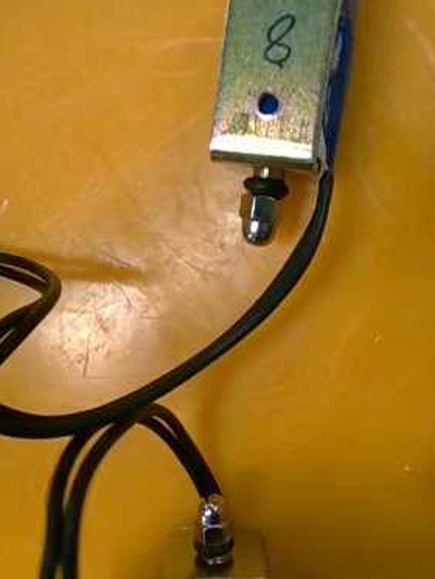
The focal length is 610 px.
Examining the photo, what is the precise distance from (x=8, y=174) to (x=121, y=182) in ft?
0.065

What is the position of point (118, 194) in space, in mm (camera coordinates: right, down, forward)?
(-15, -15, 96)

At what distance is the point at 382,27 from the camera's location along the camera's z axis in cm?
8.4

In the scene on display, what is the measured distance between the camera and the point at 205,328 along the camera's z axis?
9.5cm

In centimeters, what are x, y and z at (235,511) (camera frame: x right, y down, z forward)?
(0.3, 3.7, 9.8)

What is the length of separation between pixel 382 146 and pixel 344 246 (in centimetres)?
1.4

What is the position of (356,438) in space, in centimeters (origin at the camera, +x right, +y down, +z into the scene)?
(2.1, 2.3, 9.1)

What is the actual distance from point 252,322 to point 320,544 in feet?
0.126

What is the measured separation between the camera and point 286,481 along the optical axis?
9.5 cm

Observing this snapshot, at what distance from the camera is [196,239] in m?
0.094

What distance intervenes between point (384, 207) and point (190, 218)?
0.028 m

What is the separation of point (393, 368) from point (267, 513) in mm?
31

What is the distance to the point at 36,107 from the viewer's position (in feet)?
0.322

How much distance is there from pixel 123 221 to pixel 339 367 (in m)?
0.040

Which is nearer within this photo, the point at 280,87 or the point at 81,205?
the point at 280,87

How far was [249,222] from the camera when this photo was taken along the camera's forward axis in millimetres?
82

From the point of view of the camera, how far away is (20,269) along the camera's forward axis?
0.317 ft

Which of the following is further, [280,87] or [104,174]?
[104,174]

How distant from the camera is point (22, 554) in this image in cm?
11.0

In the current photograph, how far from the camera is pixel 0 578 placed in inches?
4.40
